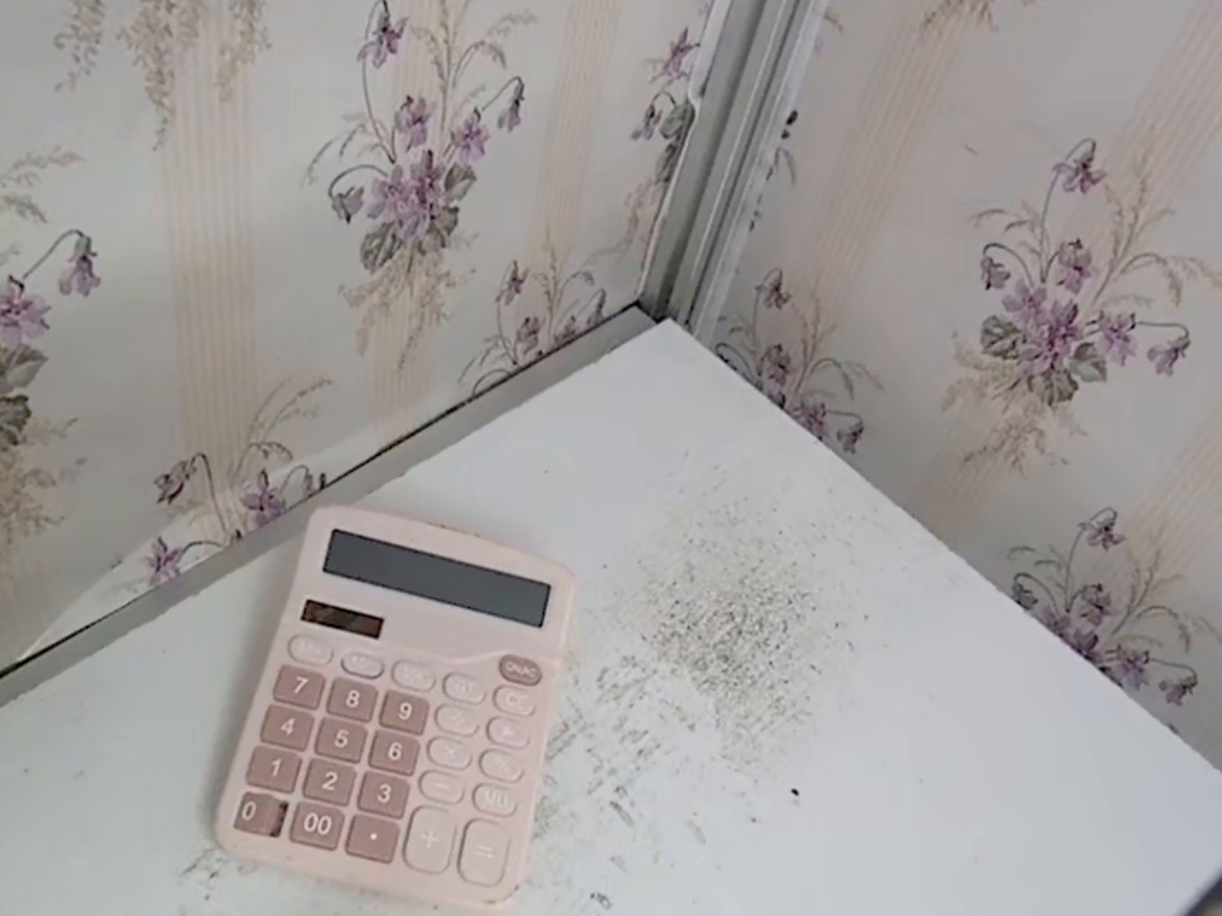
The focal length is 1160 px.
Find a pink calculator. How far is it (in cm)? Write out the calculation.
Location: (393, 735)
Endpoints: (360, 886), (449, 530)
Span in pixels = sqrt((449 - 360)**2 + (886 - 530)**2) = 367 px
Real span ~ 14.7 cm
Depth = focal length * real span / span in pixels = 1160 * 14.7 / 367 = 46.5 cm
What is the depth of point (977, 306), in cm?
63.8
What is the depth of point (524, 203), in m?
0.593
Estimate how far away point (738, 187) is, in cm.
68.5
